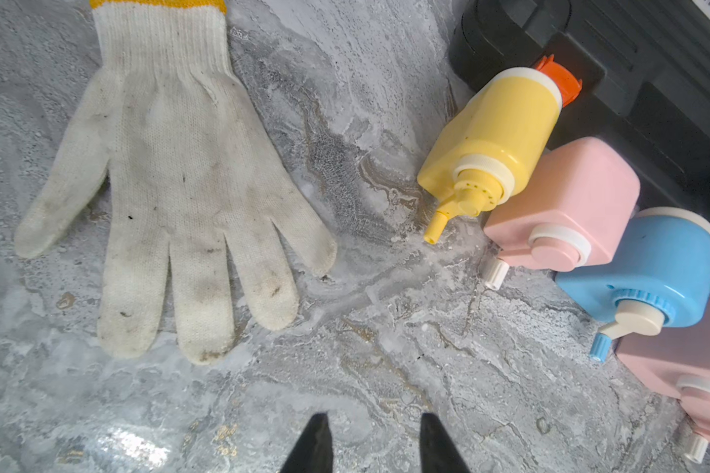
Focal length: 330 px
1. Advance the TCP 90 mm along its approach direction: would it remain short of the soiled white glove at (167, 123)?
yep
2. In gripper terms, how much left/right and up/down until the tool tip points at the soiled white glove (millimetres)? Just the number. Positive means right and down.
(-123, -60)
